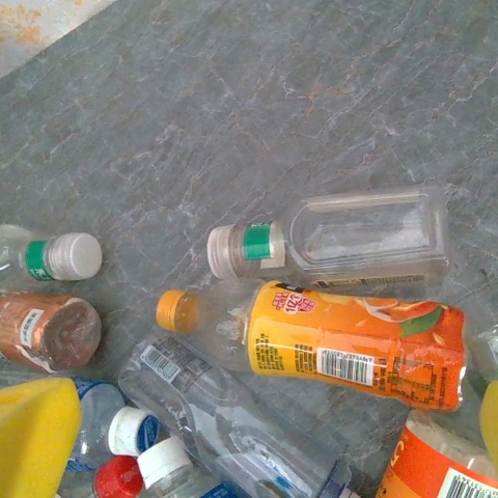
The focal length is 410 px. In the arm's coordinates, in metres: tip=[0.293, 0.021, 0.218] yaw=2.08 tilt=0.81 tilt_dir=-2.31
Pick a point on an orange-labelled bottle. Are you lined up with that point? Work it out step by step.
Orange-labelled bottle: at (352, 337)
Going straight down, the gripper lands at: (364, 383)
Offset right in the picture: about -0.004 m
Offset up in the picture: about 0.025 m
Picture right, in the arm's axes = (cos(yaw), sin(yaw)) = (cos(2.08), sin(2.08)) = (-0.487, 0.873)
Picture up, in the arm's axes = (-sin(yaw), cos(yaw)) = (-0.873, -0.487)
Move = offset right * picture right + offset up * picture up = -0.004 * (-0.487, 0.873) + 0.025 * (-0.873, -0.487) = (-0.020, -0.016) m
New position = tip + move = (0.293, 0.021) + (-0.020, -0.016) = (0.273, 0.005) m
Length of the move = sqrt((-0.020)^2 + (-0.016)^2) = 0.026 m
Lined up (within 0.02 m)? 0.026 >= 0.02, so no
